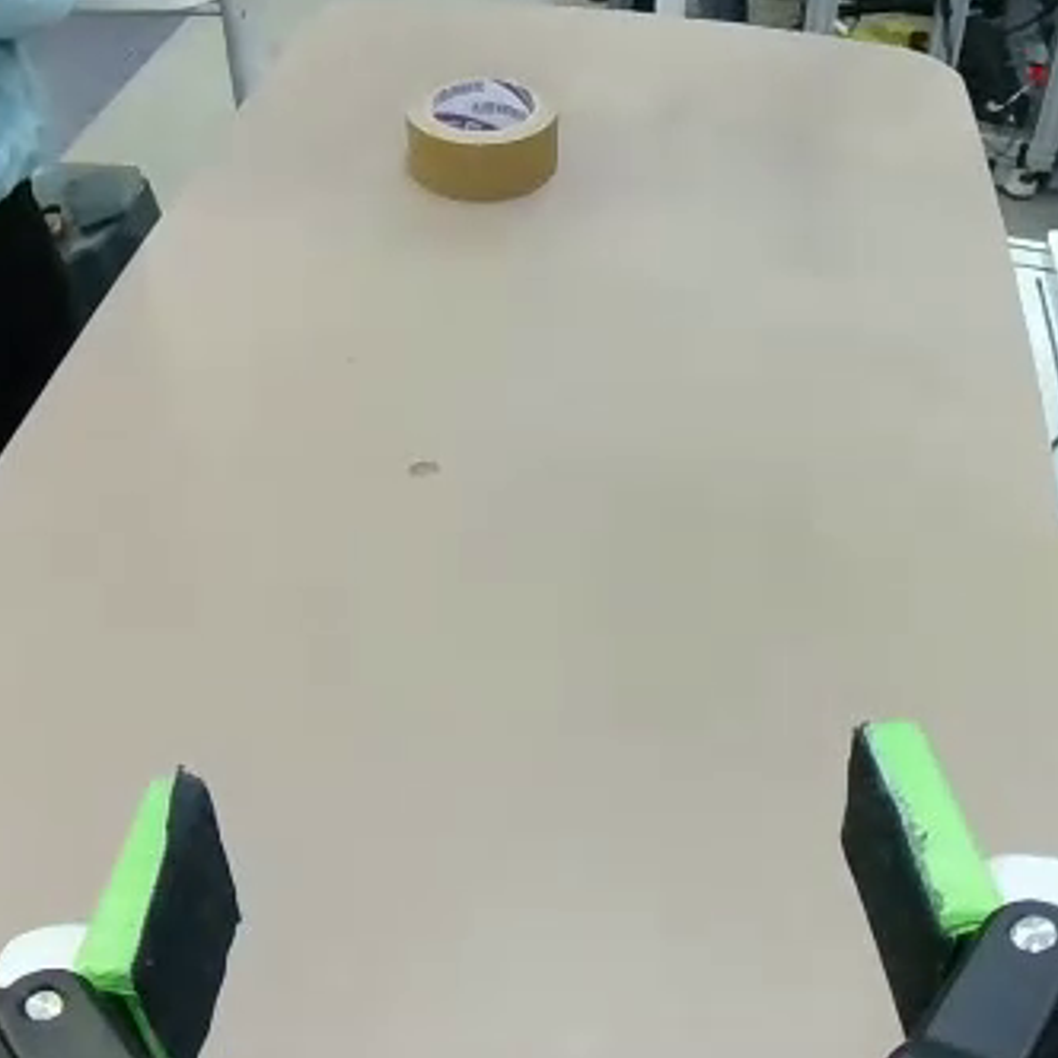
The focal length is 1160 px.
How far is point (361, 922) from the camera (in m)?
0.45
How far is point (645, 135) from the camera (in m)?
0.85
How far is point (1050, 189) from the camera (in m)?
2.35
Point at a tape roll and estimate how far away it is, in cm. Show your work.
Location: (479, 135)
Edges: (409, 140), (556, 140)
Apparent size = 556 - 409 = 147 px
Actual size ≈ 10.2 cm
Depth = focal length * actual size / apparent size = 1160 * 10.2 / 147 = 80.5 cm
